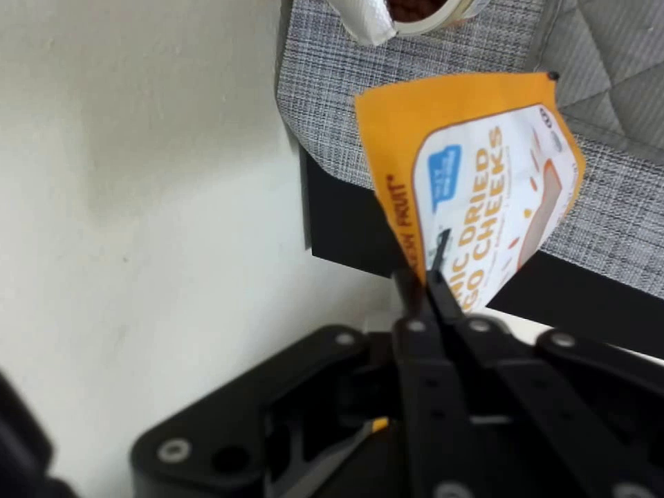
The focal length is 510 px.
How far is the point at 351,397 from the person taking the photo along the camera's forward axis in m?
0.122

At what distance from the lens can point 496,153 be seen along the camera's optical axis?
6.47 inches

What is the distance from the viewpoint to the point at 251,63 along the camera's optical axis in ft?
1.364

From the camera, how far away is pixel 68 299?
0.326m

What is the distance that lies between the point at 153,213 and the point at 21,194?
0.305ft

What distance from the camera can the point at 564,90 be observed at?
13.66 inches

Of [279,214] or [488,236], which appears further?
[279,214]

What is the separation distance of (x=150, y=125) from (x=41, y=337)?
15.5 centimetres

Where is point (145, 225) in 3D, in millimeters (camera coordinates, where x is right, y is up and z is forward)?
(-134, 17, 362)

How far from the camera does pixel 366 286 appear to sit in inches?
24.51

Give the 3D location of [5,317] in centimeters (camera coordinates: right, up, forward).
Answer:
(-19.3, -4.1, 29.6)

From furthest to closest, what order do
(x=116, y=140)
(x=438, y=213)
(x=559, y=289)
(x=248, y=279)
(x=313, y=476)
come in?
(x=248, y=279) > (x=559, y=289) > (x=116, y=140) > (x=438, y=213) > (x=313, y=476)

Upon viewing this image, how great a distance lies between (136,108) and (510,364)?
305 millimetres

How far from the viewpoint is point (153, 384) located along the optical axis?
0.412 meters

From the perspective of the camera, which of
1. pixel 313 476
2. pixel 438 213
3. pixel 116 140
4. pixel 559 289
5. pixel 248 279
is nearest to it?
pixel 313 476

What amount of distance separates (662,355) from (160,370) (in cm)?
39.3

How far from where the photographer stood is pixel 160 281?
0.389 metres

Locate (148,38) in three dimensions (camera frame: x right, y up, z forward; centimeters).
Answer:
(-11.9, 13.7, 32.8)

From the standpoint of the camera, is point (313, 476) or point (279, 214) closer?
point (313, 476)

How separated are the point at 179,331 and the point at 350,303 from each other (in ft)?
0.884

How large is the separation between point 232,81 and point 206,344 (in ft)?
0.746

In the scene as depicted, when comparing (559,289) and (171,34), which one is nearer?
(171,34)

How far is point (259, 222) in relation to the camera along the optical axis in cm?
47.2
